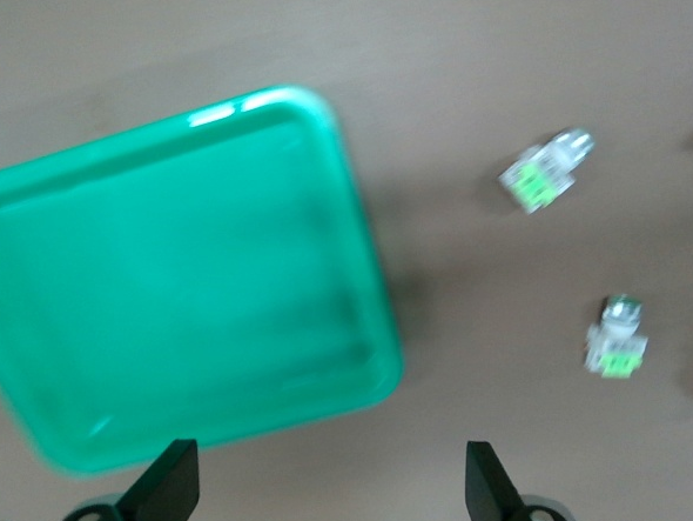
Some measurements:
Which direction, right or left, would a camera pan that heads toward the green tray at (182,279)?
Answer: left
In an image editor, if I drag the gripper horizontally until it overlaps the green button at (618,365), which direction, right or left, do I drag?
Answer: right
